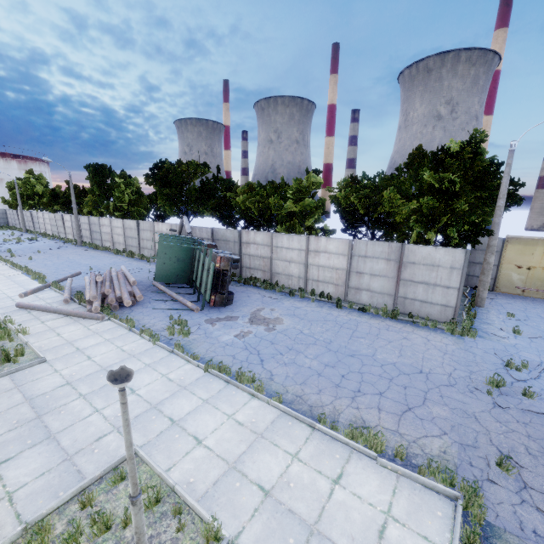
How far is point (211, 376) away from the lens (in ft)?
29.5

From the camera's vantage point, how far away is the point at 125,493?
5312 millimetres

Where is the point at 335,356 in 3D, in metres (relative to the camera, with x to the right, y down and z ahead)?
(2.41, 3.21, 10.34)

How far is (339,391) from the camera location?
8.38 metres

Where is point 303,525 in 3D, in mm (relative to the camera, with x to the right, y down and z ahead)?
(552, 4511, 4836)

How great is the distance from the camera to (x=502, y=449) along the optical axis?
21.2 ft

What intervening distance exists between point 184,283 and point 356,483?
52.5 ft

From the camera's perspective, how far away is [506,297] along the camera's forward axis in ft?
58.1

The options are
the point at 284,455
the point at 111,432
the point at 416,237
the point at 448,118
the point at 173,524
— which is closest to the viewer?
the point at 173,524

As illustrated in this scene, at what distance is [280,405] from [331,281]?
1028cm

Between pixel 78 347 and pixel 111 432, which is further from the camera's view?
pixel 78 347

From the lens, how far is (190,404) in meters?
7.72

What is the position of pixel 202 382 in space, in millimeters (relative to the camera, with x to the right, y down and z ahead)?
(-2203, 3527, 8648)

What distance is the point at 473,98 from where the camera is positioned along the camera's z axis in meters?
70.6

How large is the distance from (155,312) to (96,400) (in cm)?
668

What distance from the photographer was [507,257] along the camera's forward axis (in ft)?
60.0

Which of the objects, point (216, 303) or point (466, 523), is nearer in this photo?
point (466, 523)

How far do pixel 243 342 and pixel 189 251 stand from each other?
976 centimetres

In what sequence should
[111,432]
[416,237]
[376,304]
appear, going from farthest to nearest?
[416,237], [376,304], [111,432]

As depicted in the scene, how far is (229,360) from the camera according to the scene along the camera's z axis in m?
9.91

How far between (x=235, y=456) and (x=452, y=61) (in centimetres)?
9618

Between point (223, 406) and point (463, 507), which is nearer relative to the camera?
point (463, 507)

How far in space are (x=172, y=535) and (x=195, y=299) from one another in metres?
12.2
